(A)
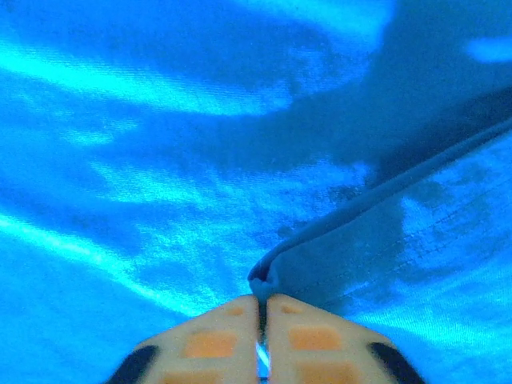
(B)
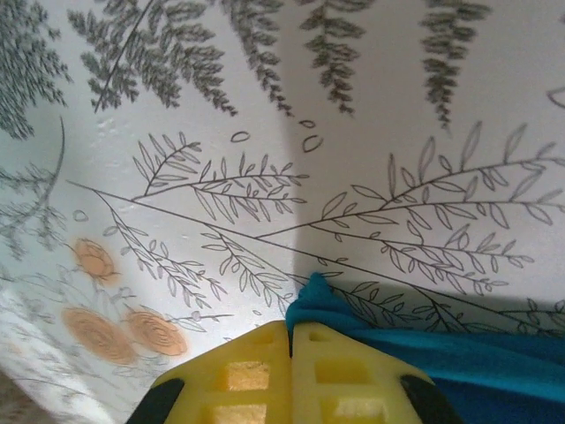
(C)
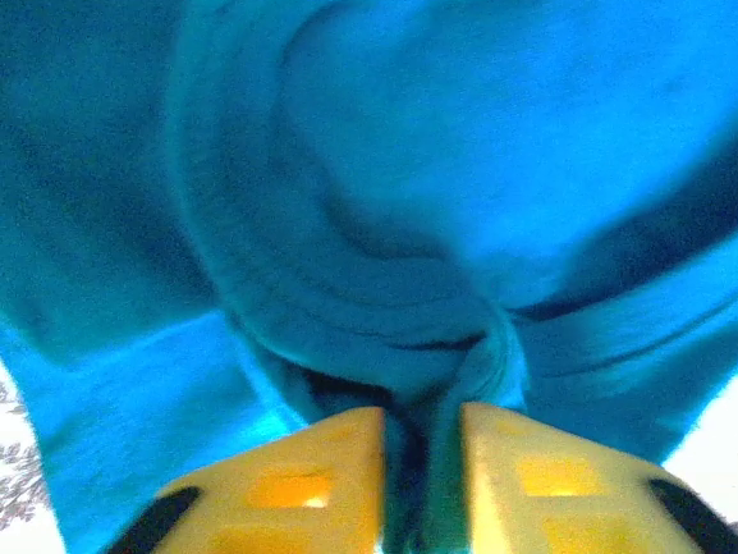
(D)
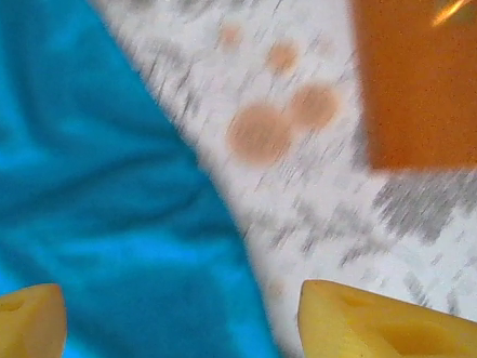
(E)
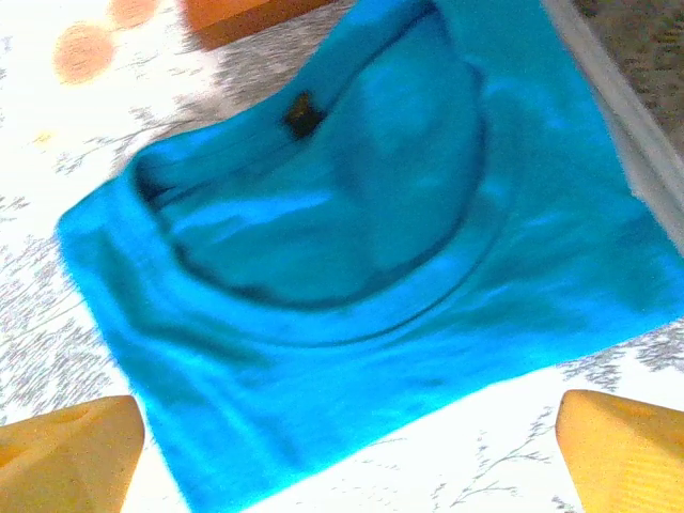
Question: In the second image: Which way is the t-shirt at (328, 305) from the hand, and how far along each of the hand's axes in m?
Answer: Right 0.010 meters, then up 0.008 meters, then forward 0.004 meters.

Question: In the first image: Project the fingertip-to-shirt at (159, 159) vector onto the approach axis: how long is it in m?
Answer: Approx. 0.030 meters.

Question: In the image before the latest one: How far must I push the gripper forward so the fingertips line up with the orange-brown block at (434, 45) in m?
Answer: Approx. 0.194 meters.

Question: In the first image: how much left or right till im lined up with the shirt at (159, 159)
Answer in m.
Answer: Left 0.034 meters.

